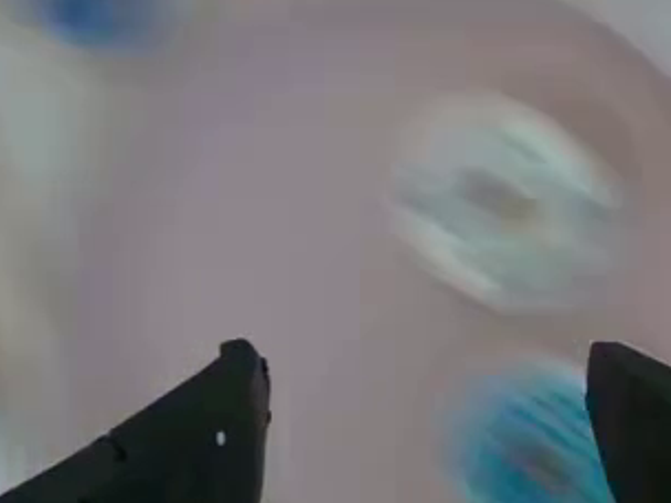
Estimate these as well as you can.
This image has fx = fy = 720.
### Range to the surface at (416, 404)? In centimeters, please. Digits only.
19.7

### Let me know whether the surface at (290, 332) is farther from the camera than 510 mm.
no

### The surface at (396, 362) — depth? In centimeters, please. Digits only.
20.0

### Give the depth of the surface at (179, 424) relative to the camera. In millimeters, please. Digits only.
79

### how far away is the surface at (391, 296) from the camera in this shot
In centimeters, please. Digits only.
20.0

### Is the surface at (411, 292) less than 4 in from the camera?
no

